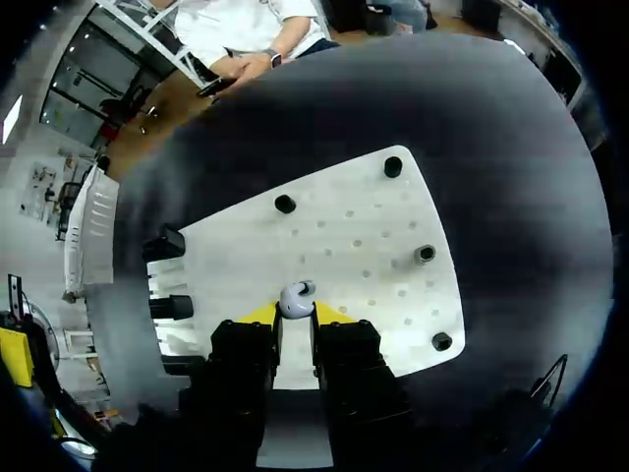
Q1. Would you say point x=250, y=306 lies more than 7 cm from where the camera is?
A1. Yes.

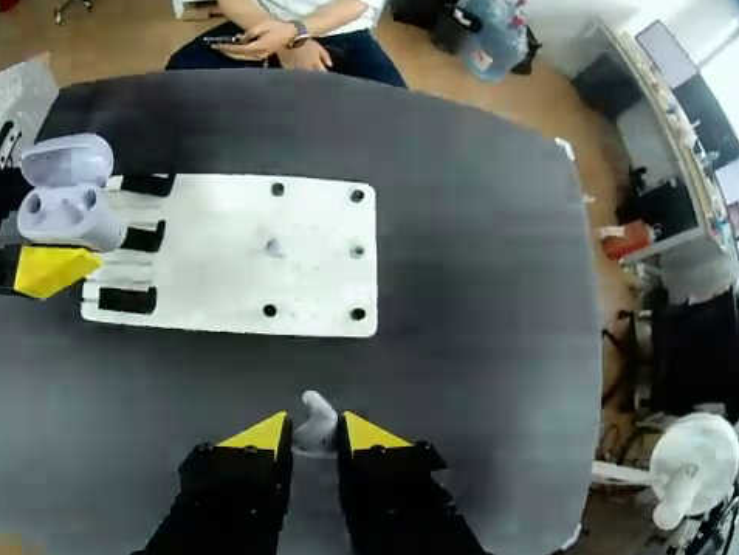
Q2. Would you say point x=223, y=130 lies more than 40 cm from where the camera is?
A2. No.

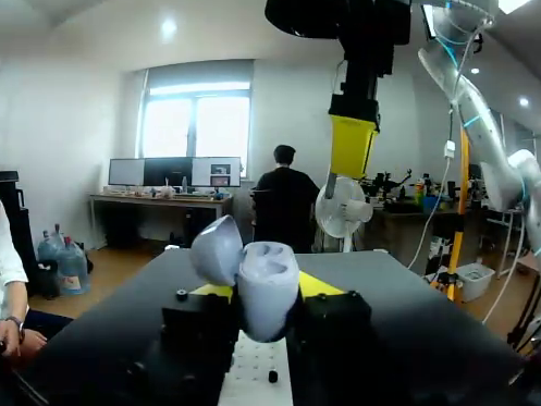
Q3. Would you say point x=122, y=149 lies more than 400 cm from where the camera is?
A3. No.

